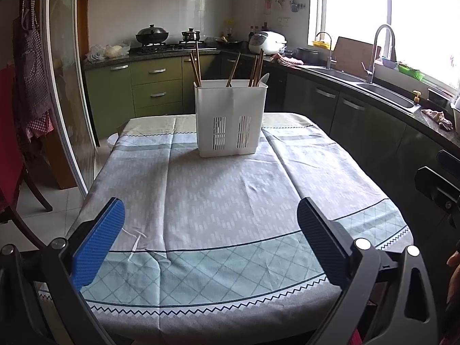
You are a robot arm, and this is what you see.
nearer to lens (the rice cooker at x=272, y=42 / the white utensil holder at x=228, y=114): The white utensil holder
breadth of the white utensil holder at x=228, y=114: 13.8 cm
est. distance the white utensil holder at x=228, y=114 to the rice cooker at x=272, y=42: 147.6 cm
